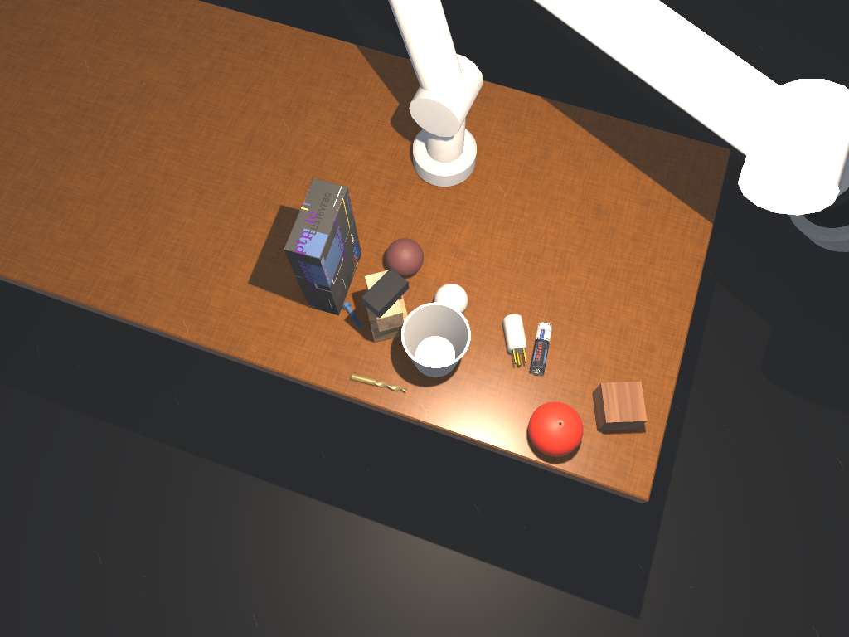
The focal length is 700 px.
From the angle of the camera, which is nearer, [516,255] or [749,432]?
[516,255]

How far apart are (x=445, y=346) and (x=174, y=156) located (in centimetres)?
47.9

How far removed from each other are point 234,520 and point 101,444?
36.8cm

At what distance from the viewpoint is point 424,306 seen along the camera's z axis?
821 mm

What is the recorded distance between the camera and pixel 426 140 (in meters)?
0.932

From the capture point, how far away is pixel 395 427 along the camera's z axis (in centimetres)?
163.6

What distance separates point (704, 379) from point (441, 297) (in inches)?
41.19

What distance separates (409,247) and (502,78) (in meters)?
1.277

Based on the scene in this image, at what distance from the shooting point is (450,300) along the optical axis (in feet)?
2.845

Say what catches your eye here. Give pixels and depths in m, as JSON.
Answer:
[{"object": "box", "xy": [324, 246], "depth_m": 0.751}, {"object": "battery", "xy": [540, 348], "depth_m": 0.868}]

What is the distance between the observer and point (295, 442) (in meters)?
1.625

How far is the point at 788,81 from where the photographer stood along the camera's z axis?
197.8cm

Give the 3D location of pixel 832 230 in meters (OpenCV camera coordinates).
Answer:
(0.368, -0.080, 0.629)

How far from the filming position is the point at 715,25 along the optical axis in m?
2.051

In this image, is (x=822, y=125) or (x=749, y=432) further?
(x=749, y=432)

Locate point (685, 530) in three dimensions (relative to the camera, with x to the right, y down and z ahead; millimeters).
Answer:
(581, 472, 1551)

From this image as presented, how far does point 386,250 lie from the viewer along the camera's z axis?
0.903m

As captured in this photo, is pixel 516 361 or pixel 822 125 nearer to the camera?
pixel 822 125
